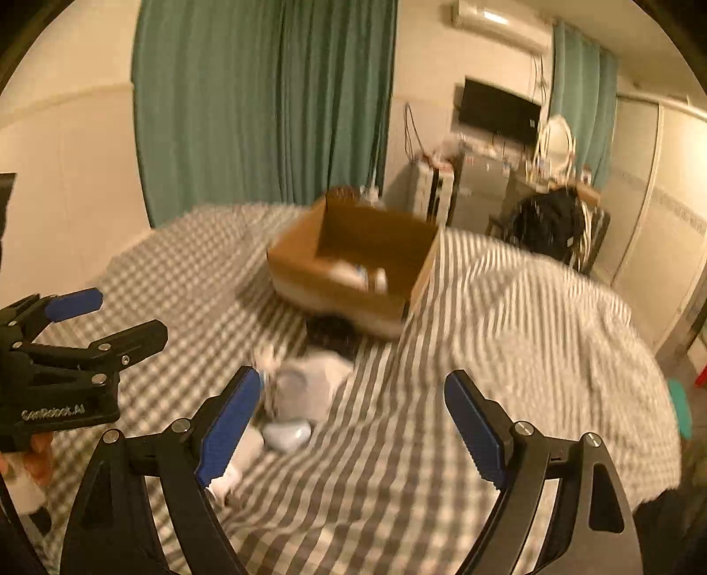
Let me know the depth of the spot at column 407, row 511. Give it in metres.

Approximately 0.142 metres.

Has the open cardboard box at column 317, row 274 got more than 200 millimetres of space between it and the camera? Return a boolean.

True

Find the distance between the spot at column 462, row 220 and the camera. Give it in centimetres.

It's roughly 191.0 centimetres from the lens.

